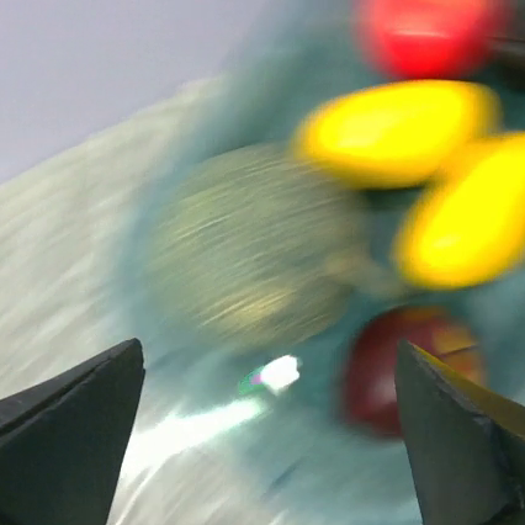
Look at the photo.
Which side of the dull-green melon at 249,245, left or right in the image, would need padding to protect it from a sideways knock against the red apple at 375,377? Right.
Counting pixel rows from the top of the image, which of the red apple at 375,377 or the dull-green melon at 249,245 has the higher row index? The red apple.
To drag a selection box from the center of the red apple at 375,377 to the center of the dull-green melon at 249,245 in top-origin pixel coordinates, would the y displacement be negative or positive? Negative.
